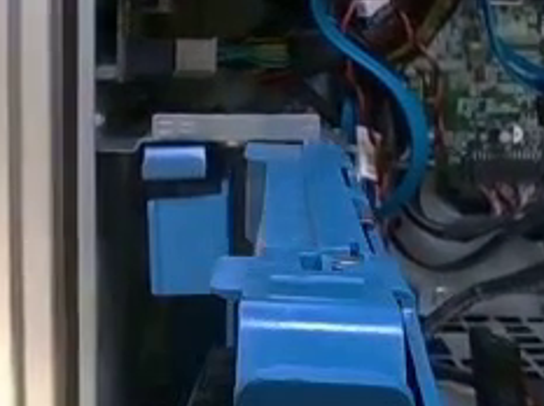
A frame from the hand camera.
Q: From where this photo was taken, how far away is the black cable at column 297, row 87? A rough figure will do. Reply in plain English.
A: It's 0.33 m away.
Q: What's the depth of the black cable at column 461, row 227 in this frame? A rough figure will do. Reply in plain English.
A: Estimated at 0.37 m.
